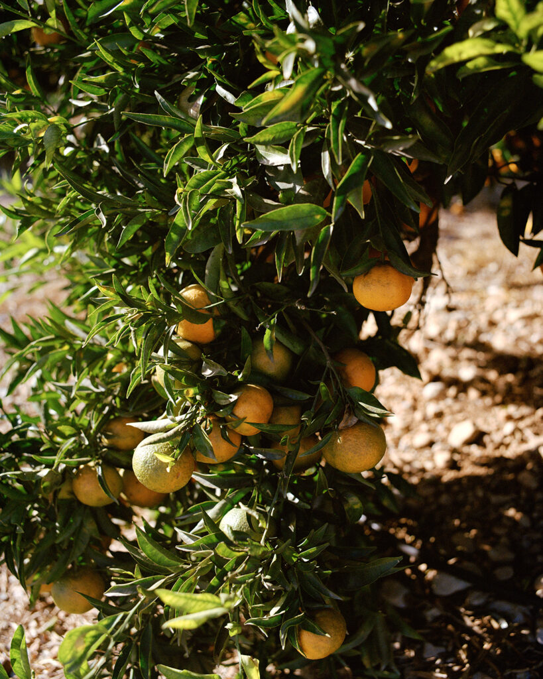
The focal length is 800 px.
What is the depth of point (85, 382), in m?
1.032
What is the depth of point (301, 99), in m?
0.661
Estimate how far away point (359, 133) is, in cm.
73.5
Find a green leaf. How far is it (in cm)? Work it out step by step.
Pixel: (467, 52)
Endpoints: (428, 63), (510, 45)
Span in the image = √((510 − 428)² + (63 − 45)²) = 84 px
Actual span ≈ 6.8 cm
Distance from the camera = focal length × actual span ÷ span in the image = 800 × 6.8 ÷ 84 = 64.8 cm
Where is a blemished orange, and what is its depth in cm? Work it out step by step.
Pixel: (355, 448)
Endpoints: (324, 459), (384, 437)
Span in the image = √((384 − 324)² + (459 − 437)²) = 64 px
Actual span ≈ 6.9 cm
Distance from the camera = focal length × actual span ÷ span in the image = 800 × 6.9 ÷ 64 = 86.2 cm
